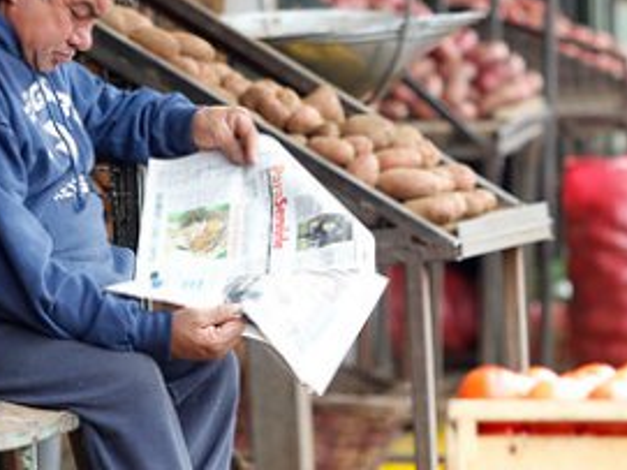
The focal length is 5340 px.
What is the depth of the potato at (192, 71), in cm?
1127.3
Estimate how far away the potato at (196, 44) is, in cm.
1157.8
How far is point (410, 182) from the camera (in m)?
10.734
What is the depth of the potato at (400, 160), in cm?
1097.7
